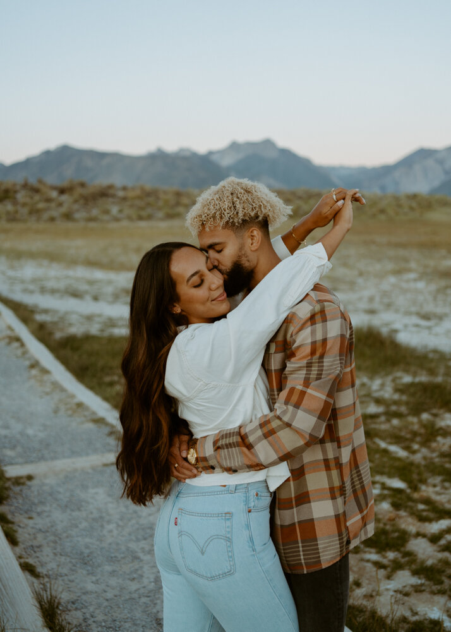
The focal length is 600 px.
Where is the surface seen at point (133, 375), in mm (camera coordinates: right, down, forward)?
(-293, 188, 1912)

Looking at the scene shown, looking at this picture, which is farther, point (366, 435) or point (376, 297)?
point (376, 297)

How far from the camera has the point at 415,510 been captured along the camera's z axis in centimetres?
444

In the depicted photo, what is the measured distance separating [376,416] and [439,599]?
320cm

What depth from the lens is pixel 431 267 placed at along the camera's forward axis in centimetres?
1752

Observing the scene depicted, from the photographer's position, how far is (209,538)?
1646 millimetres

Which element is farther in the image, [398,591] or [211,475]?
[398,591]

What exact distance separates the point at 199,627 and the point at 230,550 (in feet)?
1.35

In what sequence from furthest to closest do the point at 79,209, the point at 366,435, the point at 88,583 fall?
the point at 79,209 → the point at 366,435 → the point at 88,583

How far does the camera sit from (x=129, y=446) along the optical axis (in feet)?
6.45

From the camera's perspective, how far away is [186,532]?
1695 millimetres

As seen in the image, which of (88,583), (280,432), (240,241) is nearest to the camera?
(280,432)

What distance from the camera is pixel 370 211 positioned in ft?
101

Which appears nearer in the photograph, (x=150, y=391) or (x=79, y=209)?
(x=150, y=391)

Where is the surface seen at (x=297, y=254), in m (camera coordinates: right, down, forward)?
(0.23, -0.20, 1.91)

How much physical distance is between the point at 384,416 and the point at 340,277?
1043cm

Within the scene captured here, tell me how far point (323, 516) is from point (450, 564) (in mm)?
2397

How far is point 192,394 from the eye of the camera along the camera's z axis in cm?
177

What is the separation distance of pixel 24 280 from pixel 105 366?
886 centimetres

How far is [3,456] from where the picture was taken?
505 cm

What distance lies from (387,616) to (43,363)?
5590 millimetres

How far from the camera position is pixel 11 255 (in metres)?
19.8

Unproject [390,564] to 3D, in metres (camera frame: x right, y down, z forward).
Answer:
(1.03, 1.55, 3.73)
